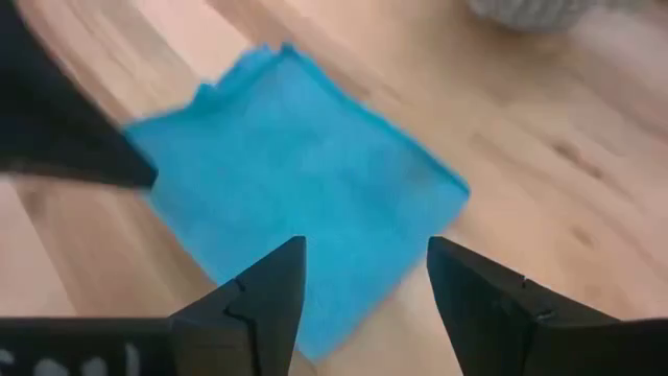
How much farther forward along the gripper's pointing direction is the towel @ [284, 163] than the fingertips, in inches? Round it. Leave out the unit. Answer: 4
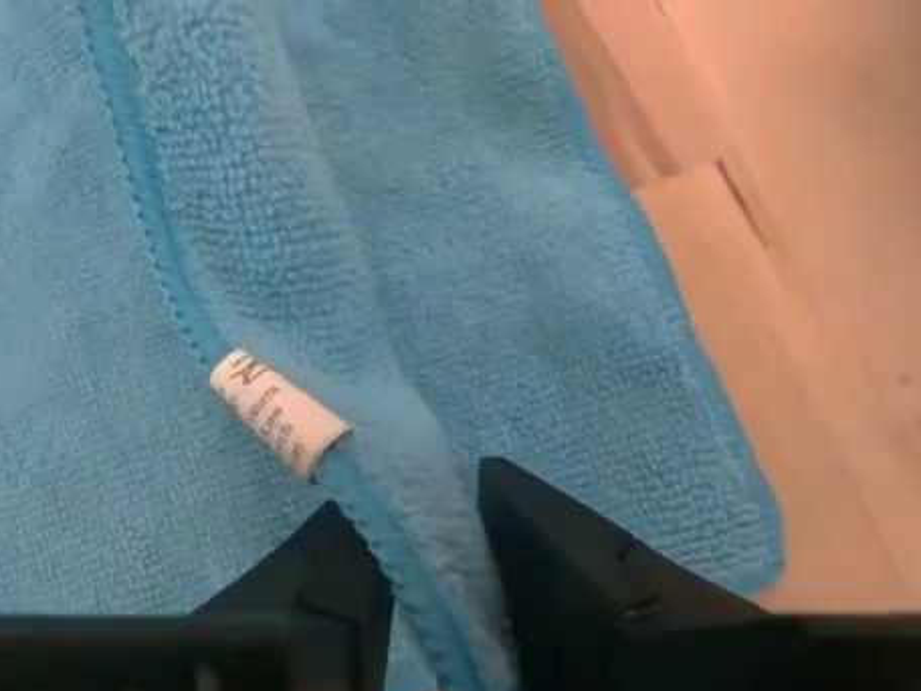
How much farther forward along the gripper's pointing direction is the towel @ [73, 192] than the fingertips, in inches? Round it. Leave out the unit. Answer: 2
